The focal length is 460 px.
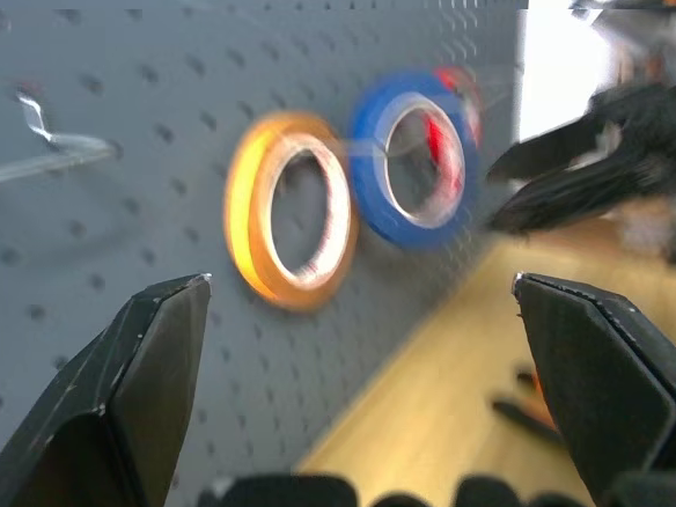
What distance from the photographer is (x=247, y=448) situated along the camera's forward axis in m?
0.301

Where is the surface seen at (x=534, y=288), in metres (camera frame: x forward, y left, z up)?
(0.102, -0.043, -0.008)

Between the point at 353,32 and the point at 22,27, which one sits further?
the point at 353,32

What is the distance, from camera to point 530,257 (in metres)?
0.540

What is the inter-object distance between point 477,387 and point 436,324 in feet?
0.259

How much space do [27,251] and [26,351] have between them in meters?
0.041

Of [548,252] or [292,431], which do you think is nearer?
[292,431]

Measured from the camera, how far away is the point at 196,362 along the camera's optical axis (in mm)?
96

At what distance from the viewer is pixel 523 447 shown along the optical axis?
32.5 cm

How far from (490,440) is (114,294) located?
27.5 centimetres

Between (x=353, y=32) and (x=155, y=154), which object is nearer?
(x=155, y=154)

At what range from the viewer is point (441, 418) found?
35.2cm

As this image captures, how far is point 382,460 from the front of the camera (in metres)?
0.321

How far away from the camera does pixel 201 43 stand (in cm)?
21.4

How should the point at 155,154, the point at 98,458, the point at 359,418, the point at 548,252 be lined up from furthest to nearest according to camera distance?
1. the point at 548,252
2. the point at 359,418
3. the point at 155,154
4. the point at 98,458

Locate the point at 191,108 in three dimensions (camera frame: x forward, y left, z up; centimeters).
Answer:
(21.6, 7.0, 7.0)

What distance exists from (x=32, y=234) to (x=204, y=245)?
81 mm

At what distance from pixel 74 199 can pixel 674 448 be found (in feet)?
0.649

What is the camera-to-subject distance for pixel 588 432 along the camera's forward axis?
0.079 meters

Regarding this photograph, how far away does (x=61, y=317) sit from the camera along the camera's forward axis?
18.6 cm

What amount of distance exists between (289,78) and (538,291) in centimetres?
21.2

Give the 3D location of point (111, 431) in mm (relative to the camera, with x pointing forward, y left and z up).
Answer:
(61, 31, -24)

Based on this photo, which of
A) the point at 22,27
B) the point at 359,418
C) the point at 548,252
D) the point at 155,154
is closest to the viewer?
the point at 22,27
